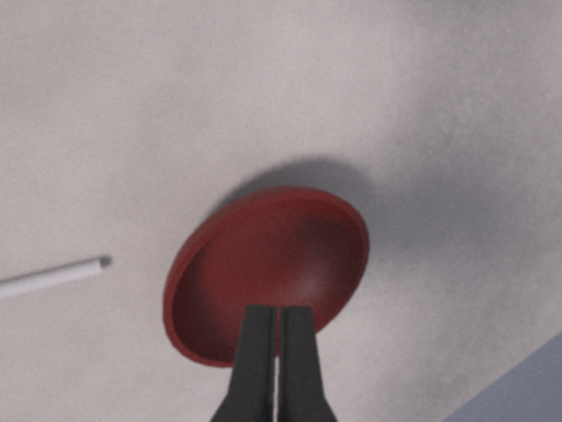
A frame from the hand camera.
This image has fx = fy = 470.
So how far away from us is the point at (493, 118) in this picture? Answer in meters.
0.206 meters

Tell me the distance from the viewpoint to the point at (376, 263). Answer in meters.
0.226 meters

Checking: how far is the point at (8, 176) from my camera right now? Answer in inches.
5.1 inches

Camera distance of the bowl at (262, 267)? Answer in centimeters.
18.7 centimeters

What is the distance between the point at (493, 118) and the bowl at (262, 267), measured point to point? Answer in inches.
4.7 inches

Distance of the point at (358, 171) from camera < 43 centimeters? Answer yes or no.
Yes

